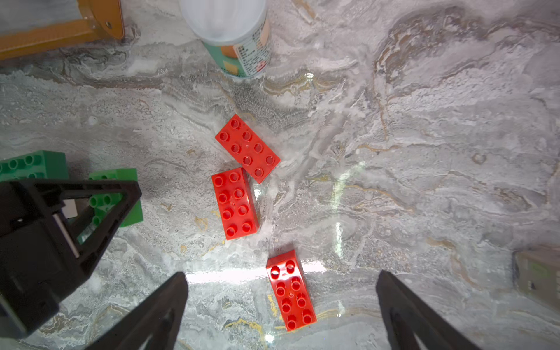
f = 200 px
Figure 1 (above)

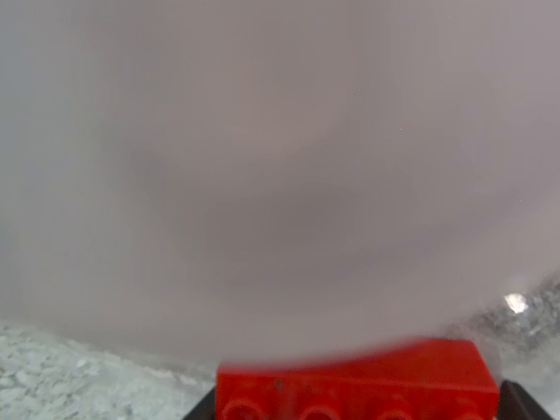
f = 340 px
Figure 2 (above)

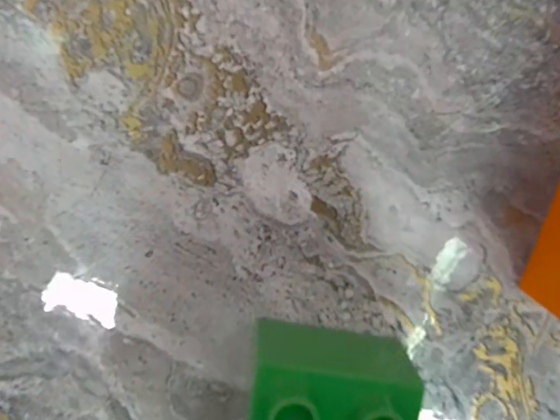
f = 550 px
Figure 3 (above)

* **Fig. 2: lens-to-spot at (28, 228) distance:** 10.7 cm
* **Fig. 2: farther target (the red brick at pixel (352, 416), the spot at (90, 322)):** the spot at (90, 322)
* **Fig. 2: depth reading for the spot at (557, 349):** 8.1 cm
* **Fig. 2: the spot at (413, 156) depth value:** 8.0 cm
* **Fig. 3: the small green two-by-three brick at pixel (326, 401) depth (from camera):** 10.3 cm
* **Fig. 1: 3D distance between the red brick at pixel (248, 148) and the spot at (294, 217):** 8.5 cm
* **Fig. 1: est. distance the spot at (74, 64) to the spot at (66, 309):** 26.3 cm
